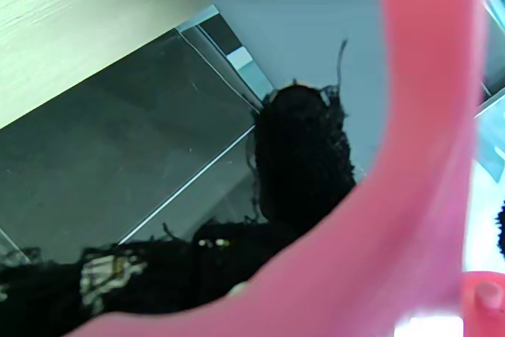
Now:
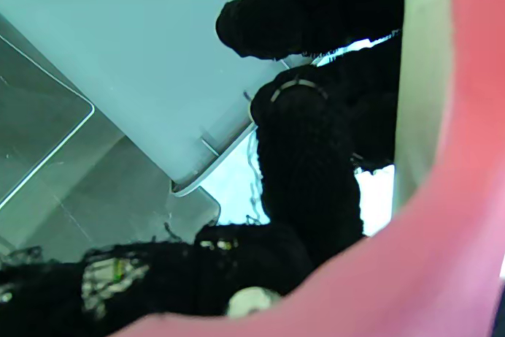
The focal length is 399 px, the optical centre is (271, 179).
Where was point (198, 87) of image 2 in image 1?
[387, 99]
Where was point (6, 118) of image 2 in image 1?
[193, 118]
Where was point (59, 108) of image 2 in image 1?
[233, 115]
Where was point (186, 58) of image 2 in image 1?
[380, 71]
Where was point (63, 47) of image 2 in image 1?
[274, 55]
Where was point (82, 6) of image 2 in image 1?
[297, 20]
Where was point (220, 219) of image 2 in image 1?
hidden
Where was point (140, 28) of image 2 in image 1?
[343, 41]
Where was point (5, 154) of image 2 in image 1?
[188, 148]
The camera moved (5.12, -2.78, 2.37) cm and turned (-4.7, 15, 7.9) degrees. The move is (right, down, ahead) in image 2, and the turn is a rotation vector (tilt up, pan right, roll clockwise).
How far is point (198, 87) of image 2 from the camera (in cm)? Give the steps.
Match in image 1: (387, 99)
Lens distortion: small
Corrected for the turn = (387, 99) rotated by (4.7, -15, -7.9) degrees = (267, 60)
Disparity in x = 267 - 198 = 69 px
Pixels from centre = 267 - 271 = -4 px
Depth = (focal length * move right - pixels from centre * move ahead) / disparity = (399 * 5.12 - (-4) * 2.37) / 69 = (2042.88 - (-9.48)) / 69 = 2052.36 / 69 = 29.7 cm
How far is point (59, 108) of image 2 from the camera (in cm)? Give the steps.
Match in image 1: (233, 115)
Lens distortion: small
Corrected for the turn = (233, 115) rotated by (4.7, -15, -7.9) degrees = (109, 89)
Disparity in x = 109 - 59 = 50 px
Pixels from centre = 109 - 271 = -162 px
Depth = (focal length * move right - pixels from centre * move ahead) / disparity = (399 * 5.12 - (-162) * 2.37) / 50 = (2042.88 - (-383.94)) / 50 = 2426.82 / 50 = 48.5 cm
